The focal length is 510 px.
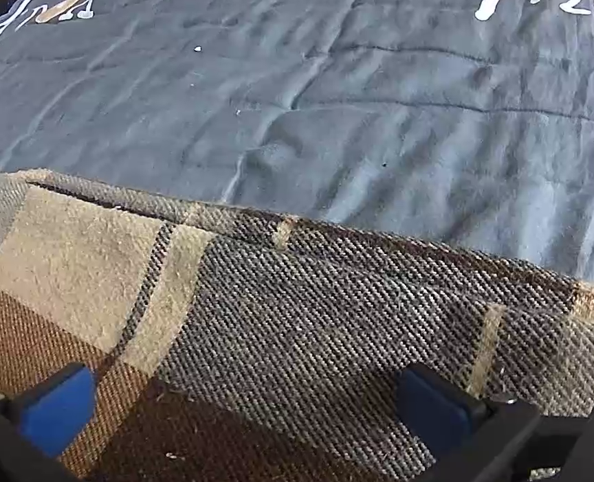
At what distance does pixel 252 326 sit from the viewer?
17.0 cm

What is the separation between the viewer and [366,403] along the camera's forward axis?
0.145 meters

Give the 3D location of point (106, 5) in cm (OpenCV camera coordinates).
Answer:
(-18.8, -24.1, 45.3)

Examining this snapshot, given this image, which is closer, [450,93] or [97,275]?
[97,275]

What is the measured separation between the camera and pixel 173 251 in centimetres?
19.3

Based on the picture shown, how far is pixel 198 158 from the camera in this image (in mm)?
259

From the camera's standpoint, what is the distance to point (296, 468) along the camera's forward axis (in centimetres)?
13.8

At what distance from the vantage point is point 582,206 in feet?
0.601

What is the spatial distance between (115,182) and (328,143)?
115 millimetres

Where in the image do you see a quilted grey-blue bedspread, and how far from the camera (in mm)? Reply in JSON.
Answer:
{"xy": [390, 81], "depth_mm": 262}

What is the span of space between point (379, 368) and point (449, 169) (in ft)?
0.331

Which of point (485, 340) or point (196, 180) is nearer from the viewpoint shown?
point (485, 340)

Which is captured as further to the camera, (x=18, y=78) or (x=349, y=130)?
(x=18, y=78)

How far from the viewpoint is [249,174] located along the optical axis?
24.2 centimetres

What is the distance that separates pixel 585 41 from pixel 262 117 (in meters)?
0.194

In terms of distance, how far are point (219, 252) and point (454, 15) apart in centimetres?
22.0

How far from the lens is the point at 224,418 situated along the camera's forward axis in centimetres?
15.4

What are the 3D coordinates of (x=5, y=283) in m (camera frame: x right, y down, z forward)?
(-0.139, 0.020, 0.218)
